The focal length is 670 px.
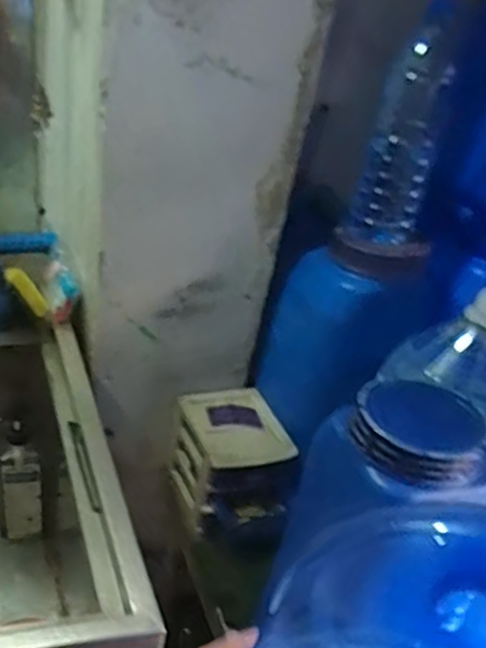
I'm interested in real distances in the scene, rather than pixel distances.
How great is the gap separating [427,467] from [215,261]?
473 mm

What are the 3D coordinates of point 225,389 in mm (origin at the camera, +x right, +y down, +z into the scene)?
(-29, 109, 1087)

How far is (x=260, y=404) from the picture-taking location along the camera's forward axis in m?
1.070

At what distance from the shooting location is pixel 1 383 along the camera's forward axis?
105.3cm

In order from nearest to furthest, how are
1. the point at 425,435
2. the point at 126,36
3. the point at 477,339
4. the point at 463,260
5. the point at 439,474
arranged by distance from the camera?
the point at 439,474, the point at 425,435, the point at 126,36, the point at 477,339, the point at 463,260

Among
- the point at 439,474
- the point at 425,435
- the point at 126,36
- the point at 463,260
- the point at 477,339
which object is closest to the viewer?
the point at 439,474

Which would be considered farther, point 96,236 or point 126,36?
point 96,236

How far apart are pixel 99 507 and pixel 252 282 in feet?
1.334

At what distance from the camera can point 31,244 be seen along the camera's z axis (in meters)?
1.080

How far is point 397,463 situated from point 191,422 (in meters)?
0.468

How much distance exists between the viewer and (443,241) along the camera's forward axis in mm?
1037

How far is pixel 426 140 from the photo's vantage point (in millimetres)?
903

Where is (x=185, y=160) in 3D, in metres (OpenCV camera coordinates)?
(-0.075, -0.184, 0.880)

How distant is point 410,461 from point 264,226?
46.1cm

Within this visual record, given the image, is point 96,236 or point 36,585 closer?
point 96,236

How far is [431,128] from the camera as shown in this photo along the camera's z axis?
91.0 cm

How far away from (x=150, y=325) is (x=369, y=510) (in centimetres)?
48.5

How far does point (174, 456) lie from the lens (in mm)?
1095

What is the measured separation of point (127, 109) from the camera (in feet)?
2.687

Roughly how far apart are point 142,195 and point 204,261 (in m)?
0.128

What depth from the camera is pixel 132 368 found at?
1.019m

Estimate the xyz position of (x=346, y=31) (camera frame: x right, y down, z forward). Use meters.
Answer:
(0.124, -0.366, 1.065)
